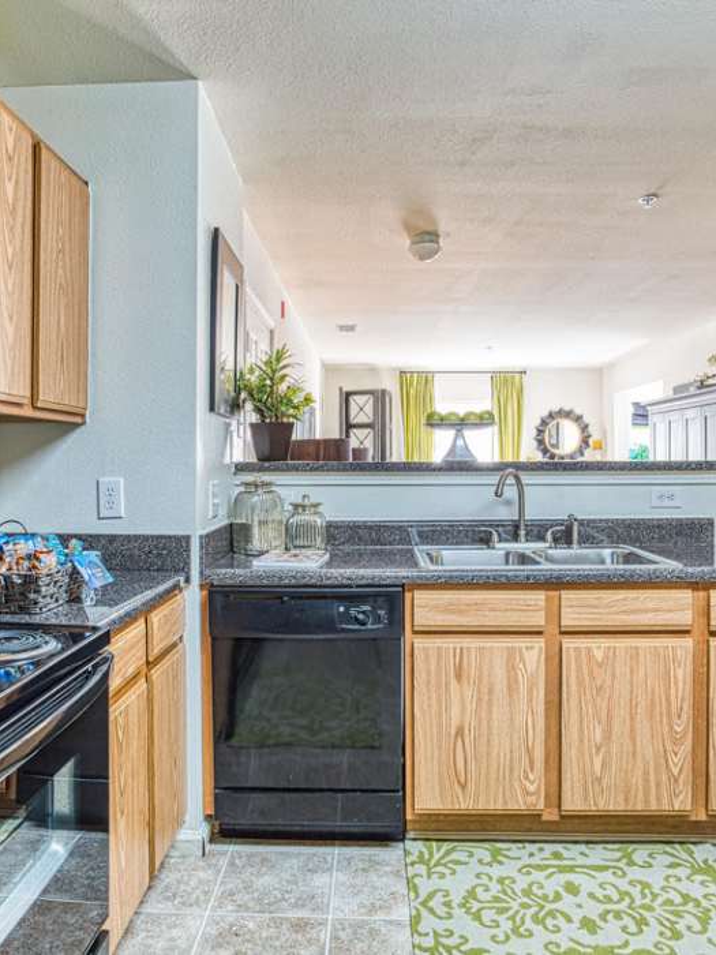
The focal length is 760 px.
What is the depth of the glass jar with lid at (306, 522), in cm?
275.4
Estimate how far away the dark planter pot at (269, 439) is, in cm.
292.6
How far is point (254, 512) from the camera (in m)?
2.707
